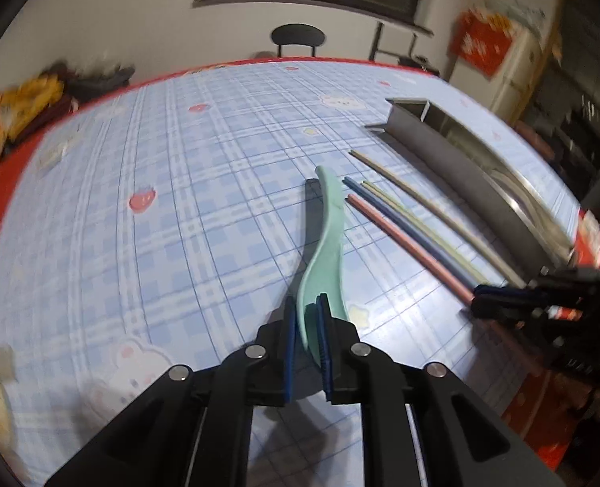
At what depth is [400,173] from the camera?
214 mm

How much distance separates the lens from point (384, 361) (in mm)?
70

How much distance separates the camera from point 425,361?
11.9 centimetres

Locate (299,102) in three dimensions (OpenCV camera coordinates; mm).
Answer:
(-1, -181, 279)

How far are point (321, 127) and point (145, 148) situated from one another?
0.19 meters

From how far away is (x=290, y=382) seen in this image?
70mm

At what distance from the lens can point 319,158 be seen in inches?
8.27

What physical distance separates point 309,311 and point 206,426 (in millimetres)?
80

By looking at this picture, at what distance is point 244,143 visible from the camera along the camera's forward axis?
21.3cm

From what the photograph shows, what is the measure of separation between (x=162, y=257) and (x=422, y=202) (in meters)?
0.21

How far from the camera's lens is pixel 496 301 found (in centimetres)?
11.9

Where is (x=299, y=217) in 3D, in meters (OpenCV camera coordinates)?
(-0.001, -0.018, 0.168)

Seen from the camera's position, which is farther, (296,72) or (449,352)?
(296,72)

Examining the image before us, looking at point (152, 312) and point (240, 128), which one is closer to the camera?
point (152, 312)

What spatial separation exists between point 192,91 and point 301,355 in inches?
14.29

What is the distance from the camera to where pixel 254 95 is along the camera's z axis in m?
0.28

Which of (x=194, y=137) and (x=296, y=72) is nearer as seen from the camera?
(x=194, y=137)

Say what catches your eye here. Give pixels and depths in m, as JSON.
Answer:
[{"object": "blue chopstick", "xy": [404, 224], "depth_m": 0.174}, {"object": "pink chopstick", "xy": [408, 244], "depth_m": 0.164}, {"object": "blue checked cloth", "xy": [165, 228], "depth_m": 0.151}, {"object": "mint spoon", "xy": [325, 236], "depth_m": 0.147}, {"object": "long steel tray", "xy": [456, 168], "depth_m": 0.199}]
